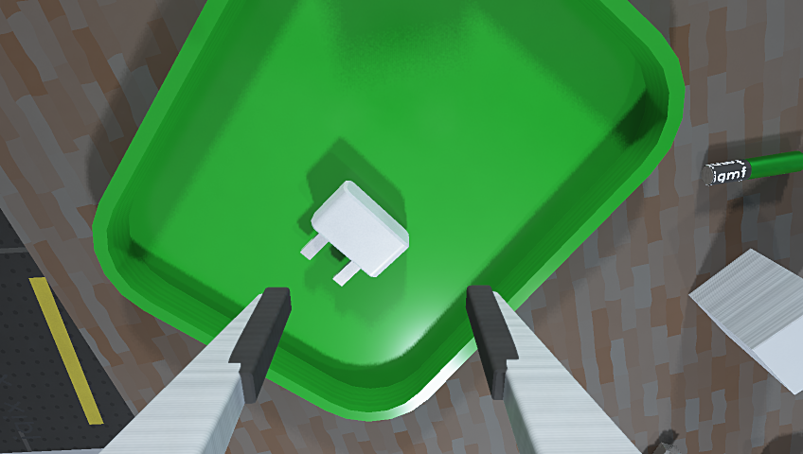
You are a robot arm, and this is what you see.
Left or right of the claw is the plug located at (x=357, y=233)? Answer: That's left.
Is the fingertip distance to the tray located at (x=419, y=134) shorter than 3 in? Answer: No.
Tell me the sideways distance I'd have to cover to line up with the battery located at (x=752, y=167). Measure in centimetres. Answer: About 18.0 cm to the right, I think.
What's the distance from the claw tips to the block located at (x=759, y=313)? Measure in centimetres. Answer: 20.3 cm away.
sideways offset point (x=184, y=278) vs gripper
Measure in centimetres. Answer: For point (x=184, y=278): 11.1 cm to the left.
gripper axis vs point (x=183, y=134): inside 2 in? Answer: No.
